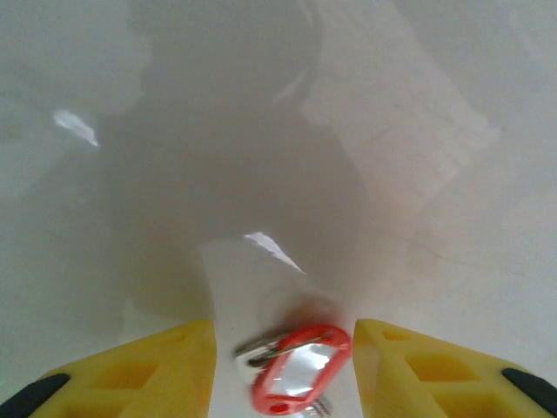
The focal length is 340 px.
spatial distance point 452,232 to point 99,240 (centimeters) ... 9.0
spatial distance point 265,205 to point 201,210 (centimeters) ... 1.5
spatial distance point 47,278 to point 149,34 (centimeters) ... 6.0
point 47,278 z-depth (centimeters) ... 8.0
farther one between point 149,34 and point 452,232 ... point 452,232
